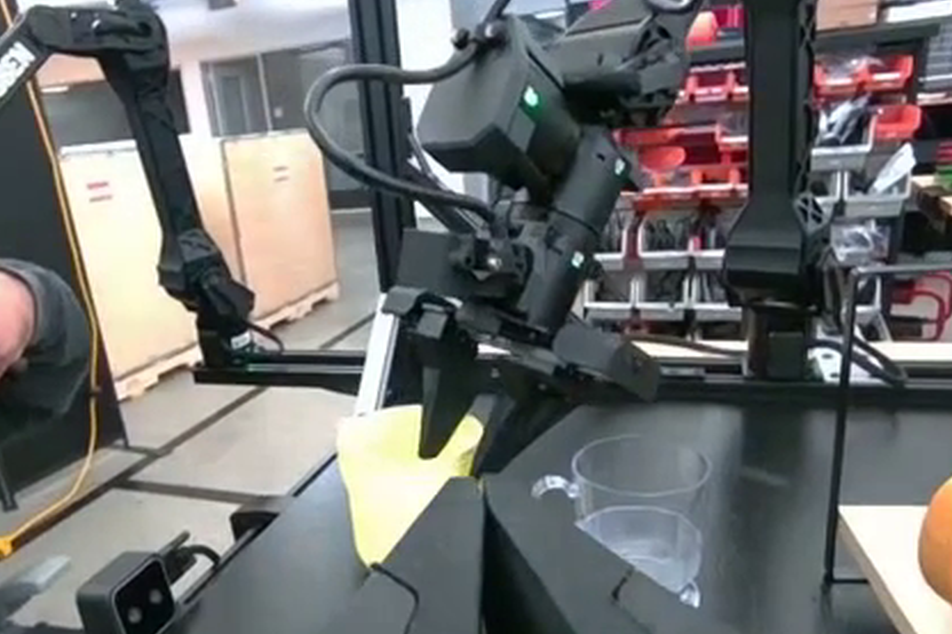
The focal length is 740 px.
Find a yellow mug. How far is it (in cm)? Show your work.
Location: (392, 479)
Edge pixels: (349, 492), (470, 468)
Size in pixels = sqrt((470 - 349)**2 + (492 - 468)**2) = 123 px
Real size ~ 7.2 cm
Distance from the camera = focal length * real size / size in pixels = 740 * 7.2 / 123 = 43.3 cm
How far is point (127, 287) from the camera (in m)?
3.245
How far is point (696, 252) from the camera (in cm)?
216.2
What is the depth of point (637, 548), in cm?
39.0
